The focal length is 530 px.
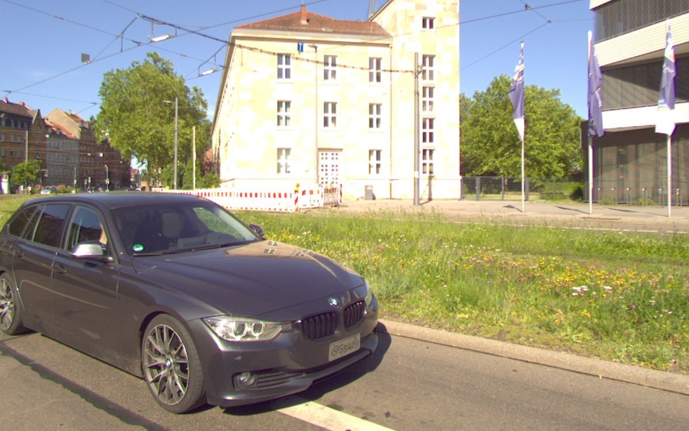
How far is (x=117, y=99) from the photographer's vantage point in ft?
192

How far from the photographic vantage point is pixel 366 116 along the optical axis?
4071 cm

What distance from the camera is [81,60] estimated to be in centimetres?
1728

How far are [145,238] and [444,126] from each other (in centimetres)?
3757

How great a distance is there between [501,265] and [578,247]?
3902 mm

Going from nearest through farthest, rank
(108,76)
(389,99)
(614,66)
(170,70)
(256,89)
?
(614,66)
(256,89)
(389,99)
(108,76)
(170,70)

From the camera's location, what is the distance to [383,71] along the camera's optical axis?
4103 centimetres

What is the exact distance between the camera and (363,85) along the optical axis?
4061 cm

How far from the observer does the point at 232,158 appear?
41.6 meters

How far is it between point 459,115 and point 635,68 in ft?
40.2

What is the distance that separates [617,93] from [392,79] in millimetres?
15127

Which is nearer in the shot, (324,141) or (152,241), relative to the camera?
(152,241)

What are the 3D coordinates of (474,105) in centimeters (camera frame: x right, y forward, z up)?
(1611, 6701, 1339)

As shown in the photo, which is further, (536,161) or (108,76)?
(536,161)

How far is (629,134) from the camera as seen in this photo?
34646 millimetres

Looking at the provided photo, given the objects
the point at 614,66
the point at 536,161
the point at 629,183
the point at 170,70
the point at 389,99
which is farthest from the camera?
the point at 536,161

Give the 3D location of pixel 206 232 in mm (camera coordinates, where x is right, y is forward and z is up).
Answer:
(-1354, 5092, -162)

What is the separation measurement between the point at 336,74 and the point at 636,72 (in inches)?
764

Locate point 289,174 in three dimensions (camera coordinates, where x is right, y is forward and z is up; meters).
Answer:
(-4.23, 39.60, 3.02)

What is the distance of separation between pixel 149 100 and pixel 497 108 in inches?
1666

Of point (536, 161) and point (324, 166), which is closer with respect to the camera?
point (324, 166)

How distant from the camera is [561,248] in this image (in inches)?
415

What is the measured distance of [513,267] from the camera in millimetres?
7700
